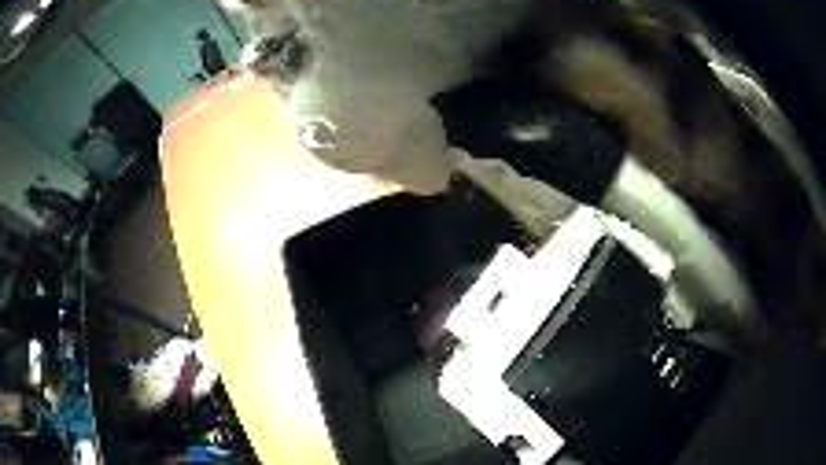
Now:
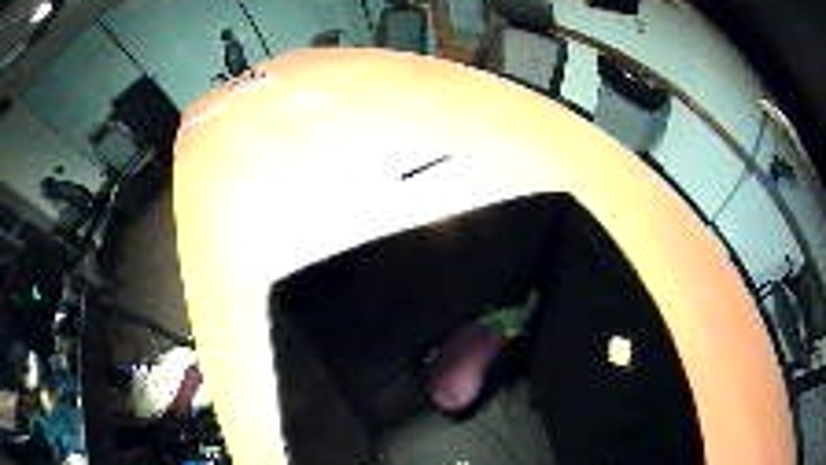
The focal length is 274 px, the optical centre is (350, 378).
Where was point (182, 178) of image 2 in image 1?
[171, 173]
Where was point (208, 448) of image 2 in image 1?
[211, 433]
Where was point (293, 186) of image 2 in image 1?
[282, 175]
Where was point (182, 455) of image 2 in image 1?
[187, 442]
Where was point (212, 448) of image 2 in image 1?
[215, 432]
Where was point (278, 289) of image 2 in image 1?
[289, 246]
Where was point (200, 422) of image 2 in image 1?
[203, 408]
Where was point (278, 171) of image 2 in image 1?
[267, 163]
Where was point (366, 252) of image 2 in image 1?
[358, 213]
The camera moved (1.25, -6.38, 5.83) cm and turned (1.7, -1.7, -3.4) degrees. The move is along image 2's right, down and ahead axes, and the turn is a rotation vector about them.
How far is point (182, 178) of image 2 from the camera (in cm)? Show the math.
Same point in image 1: (171, 173)
Lens distortion: too large to triangulate
Depth by eye ≈ 91.8 cm
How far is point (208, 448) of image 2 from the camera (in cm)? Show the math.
Same point in image 1: (211, 433)
Lens distortion: too large to triangulate
Depth by eye ≈ 108.8 cm
